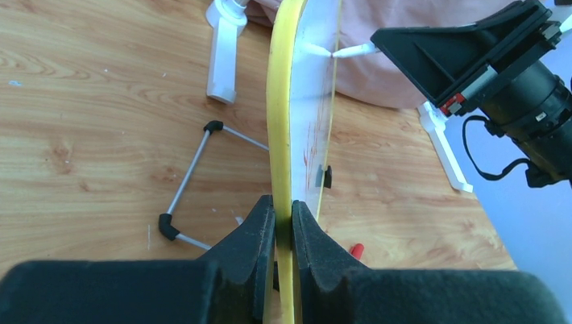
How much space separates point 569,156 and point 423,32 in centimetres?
15.6

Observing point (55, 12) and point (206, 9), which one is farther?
point (206, 9)

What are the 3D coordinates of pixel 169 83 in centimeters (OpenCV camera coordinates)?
(-13.4, -9.0, 39.9)

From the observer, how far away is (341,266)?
0.080m

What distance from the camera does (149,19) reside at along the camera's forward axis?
1.436 ft

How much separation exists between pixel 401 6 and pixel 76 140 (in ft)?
1.467

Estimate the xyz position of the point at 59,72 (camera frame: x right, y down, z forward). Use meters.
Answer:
(-0.213, -0.084, 0.323)

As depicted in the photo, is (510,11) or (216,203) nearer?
(510,11)

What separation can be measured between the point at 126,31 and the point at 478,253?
0.664 meters

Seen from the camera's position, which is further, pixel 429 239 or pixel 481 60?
pixel 429 239

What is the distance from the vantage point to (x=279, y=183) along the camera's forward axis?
0.116 metres

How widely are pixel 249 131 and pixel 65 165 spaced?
0.209 metres

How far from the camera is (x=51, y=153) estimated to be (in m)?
0.280

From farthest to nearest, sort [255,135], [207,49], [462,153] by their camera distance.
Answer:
[462,153]
[207,49]
[255,135]

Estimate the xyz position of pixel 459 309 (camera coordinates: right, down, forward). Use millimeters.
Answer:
(16, 14, 32)

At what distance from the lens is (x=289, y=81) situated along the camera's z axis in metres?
0.094

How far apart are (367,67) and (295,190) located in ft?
1.486

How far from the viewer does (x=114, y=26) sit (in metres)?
0.397

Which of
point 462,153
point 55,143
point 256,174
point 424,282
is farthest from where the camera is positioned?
point 462,153

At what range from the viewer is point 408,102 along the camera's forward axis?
0.686 meters

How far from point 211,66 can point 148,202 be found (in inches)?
8.36

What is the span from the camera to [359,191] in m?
0.511

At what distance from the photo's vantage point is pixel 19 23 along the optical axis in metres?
0.326
